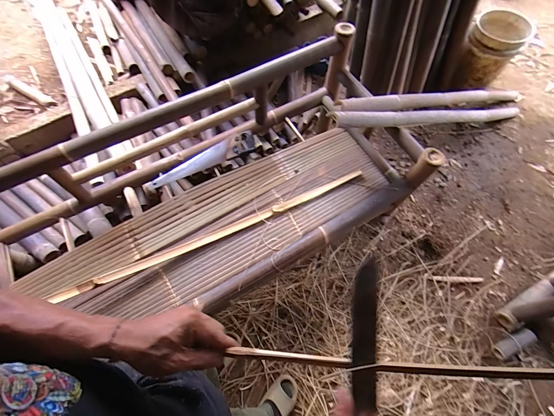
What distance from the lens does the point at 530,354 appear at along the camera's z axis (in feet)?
3.98

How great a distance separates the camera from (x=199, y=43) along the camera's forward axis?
146.0 centimetres

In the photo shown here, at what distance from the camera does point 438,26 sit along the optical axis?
1476mm

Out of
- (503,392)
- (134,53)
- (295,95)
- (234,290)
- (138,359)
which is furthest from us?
(295,95)

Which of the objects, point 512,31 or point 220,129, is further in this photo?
point 512,31

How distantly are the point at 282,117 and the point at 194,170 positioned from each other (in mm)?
485

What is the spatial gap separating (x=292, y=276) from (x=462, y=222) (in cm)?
92.5

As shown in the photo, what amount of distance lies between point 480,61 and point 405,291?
1414mm

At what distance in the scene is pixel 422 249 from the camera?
1.40 metres

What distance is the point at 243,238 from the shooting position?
3.558ft

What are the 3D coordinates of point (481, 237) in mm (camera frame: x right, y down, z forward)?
(1029, 150, 1433)

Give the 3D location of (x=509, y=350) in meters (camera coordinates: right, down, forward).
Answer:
(0.960, 0.587, 1.176)

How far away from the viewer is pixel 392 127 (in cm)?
115.2

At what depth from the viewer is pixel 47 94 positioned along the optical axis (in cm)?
154.6

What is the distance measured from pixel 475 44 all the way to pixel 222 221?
172.0 cm

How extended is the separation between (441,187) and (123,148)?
5.150 ft

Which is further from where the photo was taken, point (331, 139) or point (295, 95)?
point (295, 95)

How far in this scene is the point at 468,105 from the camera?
1.72 m

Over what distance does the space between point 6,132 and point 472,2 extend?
2.43 metres

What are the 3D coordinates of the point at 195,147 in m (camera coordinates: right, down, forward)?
(-0.367, -0.270, 1.283)

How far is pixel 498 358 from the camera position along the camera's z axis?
1.17 m

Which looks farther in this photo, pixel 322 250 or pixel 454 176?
pixel 454 176

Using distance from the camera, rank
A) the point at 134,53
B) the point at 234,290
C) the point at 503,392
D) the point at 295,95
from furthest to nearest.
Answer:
the point at 295,95
the point at 134,53
the point at 503,392
the point at 234,290
